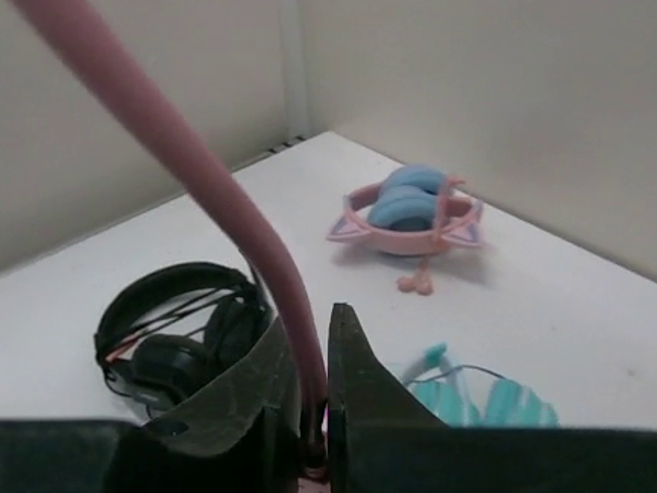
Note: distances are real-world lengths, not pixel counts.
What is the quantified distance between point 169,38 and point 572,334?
2.009ft

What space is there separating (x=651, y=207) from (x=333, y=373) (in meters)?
0.633

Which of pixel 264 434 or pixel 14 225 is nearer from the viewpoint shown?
pixel 264 434

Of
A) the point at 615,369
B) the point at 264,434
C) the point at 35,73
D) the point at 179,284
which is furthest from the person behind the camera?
the point at 35,73

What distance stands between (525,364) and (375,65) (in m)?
0.470

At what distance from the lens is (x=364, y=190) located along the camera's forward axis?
2.414 feet

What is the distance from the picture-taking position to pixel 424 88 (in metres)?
0.787

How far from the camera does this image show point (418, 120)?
2.702ft

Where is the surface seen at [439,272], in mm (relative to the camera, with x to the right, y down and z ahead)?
(127, 30, 680)

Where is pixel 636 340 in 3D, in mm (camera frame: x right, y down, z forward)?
(310, 95, 588)

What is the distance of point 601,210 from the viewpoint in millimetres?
673

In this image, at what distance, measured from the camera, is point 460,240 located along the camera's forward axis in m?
0.646

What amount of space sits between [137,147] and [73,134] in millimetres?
91

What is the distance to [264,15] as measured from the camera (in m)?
0.874

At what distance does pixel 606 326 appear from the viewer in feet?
1.986

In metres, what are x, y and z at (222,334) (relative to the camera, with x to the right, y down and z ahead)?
(-0.091, 0.076, 0.517)

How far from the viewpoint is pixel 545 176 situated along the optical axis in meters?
0.710

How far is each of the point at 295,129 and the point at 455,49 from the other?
1.177 ft

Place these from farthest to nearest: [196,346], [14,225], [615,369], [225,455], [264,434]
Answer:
[14,225] → [615,369] → [196,346] → [264,434] → [225,455]

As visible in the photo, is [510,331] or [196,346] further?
[510,331]

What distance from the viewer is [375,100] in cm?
86.7

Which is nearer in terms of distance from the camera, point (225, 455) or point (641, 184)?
point (225, 455)

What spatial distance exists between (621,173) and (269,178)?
1.504ft
